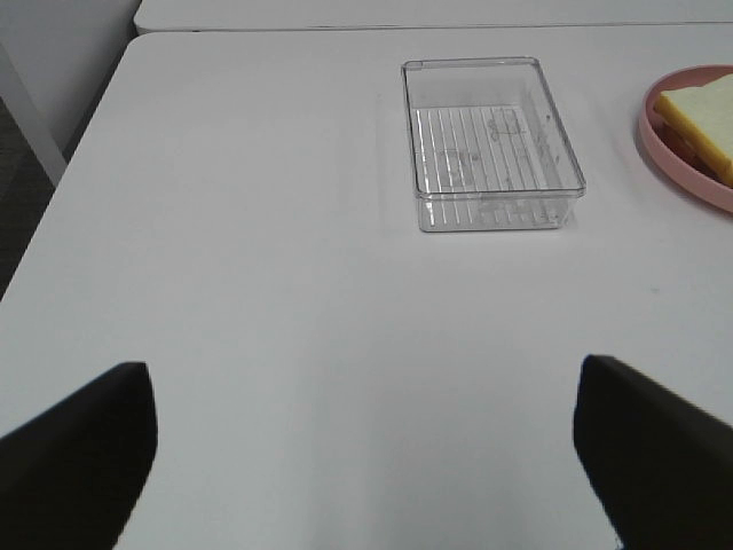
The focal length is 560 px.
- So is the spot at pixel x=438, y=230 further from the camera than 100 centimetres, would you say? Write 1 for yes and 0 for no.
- 0
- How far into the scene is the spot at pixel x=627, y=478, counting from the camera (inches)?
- 4.0 inches
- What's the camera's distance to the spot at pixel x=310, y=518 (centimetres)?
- 33.0 centimetres
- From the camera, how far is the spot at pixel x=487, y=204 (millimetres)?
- 455 millimetres
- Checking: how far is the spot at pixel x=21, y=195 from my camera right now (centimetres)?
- 151.0 centimetres
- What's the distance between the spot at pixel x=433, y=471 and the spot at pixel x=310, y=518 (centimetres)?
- 7.8 centimetres
